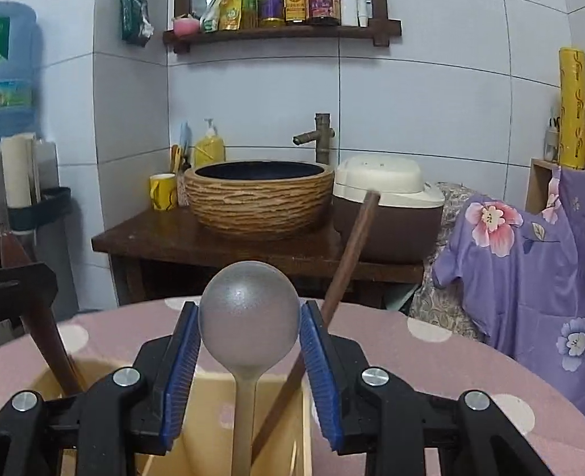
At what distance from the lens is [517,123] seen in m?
0.956

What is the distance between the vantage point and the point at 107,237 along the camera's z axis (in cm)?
80.1

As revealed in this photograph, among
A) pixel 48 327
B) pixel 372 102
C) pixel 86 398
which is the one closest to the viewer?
pixel 86 398

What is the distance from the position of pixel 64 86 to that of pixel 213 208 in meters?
0.553

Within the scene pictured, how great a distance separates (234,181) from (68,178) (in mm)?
507

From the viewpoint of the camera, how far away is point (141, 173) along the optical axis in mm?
1004

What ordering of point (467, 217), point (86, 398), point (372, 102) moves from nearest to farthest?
1. point (86, 398)
2. point (467, 217)
3. point (372, 102)

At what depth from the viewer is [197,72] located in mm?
1064

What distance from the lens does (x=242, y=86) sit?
41.80 inches

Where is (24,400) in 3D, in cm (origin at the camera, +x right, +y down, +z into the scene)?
(-6.3, 4.1, 5.9)

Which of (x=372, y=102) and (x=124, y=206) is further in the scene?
(x=372, y=102)

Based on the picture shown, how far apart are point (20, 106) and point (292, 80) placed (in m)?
0.819

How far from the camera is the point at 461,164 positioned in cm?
103.9

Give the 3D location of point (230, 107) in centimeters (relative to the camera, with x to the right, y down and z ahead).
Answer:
(-20.0, -43.1, 109.0)

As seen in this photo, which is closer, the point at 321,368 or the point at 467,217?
the point at 321,368

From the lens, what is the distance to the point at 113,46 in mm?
769

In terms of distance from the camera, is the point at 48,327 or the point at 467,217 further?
the point at 467,217

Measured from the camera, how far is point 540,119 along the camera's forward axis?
932 millimetres

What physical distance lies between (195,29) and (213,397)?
3.600 ft

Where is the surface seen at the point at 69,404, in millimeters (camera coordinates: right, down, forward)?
(-55, 44, 69)

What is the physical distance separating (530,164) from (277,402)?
122.6cm

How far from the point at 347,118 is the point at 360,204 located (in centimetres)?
51.7

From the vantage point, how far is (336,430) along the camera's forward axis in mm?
71
